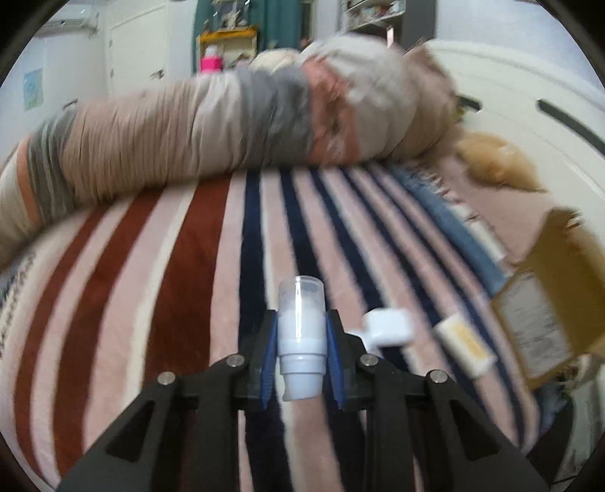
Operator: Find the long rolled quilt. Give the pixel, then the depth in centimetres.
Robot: (211,129), 37.1 centimetres
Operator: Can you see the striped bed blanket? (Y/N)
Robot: Y.
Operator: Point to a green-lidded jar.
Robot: No green-lidded jar visible.
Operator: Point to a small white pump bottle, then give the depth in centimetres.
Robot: (302,333), 10.8 centimetres
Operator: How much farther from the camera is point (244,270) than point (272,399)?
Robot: 11.1 centimetres.
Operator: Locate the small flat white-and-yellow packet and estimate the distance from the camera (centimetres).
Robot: (464,341), 20.0 centimetres
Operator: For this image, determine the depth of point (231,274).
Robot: 27.9 centimetres.
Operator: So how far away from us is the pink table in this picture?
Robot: Not in the image.
